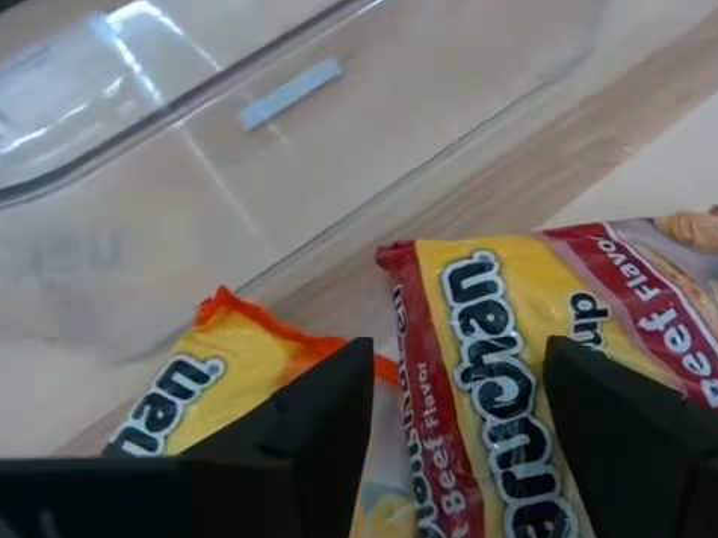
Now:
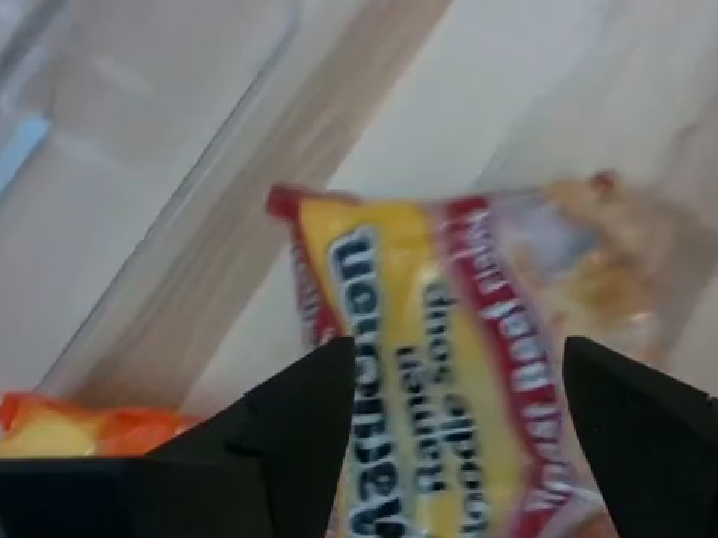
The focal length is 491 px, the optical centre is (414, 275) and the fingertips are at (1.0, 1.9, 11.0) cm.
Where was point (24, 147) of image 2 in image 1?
[314, 81]
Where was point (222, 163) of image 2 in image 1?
[487, 138]
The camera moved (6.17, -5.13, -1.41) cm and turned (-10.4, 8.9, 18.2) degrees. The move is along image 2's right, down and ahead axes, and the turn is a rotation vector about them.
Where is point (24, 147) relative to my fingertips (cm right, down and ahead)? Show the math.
Same point in image 1: (314, 81)
Lens distortion: small
With the camera's turn undone = (314, 81) rotated by (10.4, -8.9, -18.2) degrees = (138, 17)
Parallax in y = 17 − 147 = -130 px
Pixels from centre = 17 − 275 = -258 px
Depth = (focal length × move down − pixels from centre × move ahead) ÷ parallax = (491 × (-5.13) − (-258) × (-1.41)) ÷ (-130) = (-2518.83 − 363.78) ÷ (-130) = -2882.61 ÷ (-130) = 22.2 cm
Right of the camera ≈ -17.9 cm
Down from the camera ≈ -5.9 cm
From the fingertips = (right, down, depth) − fingertips = (-17.9, -5.9, 22.2) − (1.0, 1.9, 11.0) = (-18.9, -7.8, 11.2) cm
Would the fingertips close on that exact spot? no
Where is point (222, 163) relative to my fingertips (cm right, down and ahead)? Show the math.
Same point in image 1: (487, 138)
Lens distortion: small
With the camera's turn undone = (487, 138) rotated by (10.4, -8.9, -18.2) degrees = (350, 33)
Parallax in y = 33 − 163 = -130 px
Pixels from centre = 33 − 275 = -242 px
Depth = (focal length × move down − pixels from centre × move ahead) ÷ parallax = (491 × (-5.13) − (-242) × (-1.41)) ÷ (-130) = (-2518.83 − 341.22) ÷ (-130) = -2860.05 ÷ (-130) = 22.0 cm
Right of the camera = (x − centre x) × depth ÷ focal length = (222 − 414) × 22.0 ÷ 491 = -8.6 cm
Down from the camera = (y − centre y) × depth ÷ focal length = (163 − 275) × 22.0 ÷ 491 = -5.0 cm
From the fingertips = (right, down, depth) − fingertips = (-8.6, -5.0, 22.0) − (1.0, 1.9, 11.0) = (-9.6, -6.9, 11.0) cm
Would the fingertips close on that exact spot? no
